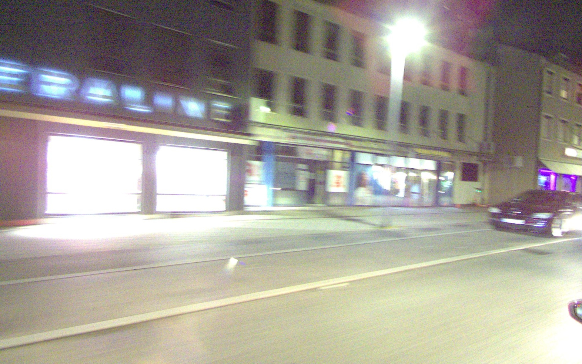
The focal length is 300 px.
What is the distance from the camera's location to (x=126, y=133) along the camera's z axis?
31.3 feet

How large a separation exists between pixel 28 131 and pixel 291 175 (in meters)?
9.86

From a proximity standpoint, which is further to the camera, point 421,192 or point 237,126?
point 421,192

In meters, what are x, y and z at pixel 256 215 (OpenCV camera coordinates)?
(-1.39, 1.12, 11.22)

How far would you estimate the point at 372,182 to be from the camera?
1701 cm

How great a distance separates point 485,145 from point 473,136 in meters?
1.01

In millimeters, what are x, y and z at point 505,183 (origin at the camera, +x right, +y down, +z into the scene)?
(14557, -45, 20443)

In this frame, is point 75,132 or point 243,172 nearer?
point 75,132

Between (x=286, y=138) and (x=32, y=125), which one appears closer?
(x=32, y=125)

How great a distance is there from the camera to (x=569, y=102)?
21.2 meters

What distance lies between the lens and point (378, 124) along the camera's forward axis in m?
17.5

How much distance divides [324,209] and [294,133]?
375cm

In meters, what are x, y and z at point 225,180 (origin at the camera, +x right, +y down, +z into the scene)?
(-2.57, -0.15, 11.30)

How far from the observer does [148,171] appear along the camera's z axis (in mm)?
9937

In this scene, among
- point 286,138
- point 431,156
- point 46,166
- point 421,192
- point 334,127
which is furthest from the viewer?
point 421,192

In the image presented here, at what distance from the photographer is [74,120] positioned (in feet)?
26.7

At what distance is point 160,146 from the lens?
10095mm

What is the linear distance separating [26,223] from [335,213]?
1016 cm

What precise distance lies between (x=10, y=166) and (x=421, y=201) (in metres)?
19.1

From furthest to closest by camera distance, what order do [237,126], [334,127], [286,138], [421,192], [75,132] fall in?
1. [421,192]
2. [334,127]
3. [286,138]
4. [237,126]
5. [75,132]

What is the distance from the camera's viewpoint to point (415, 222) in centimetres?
1096

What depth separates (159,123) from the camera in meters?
9.42

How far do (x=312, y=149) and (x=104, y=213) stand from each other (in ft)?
30.7
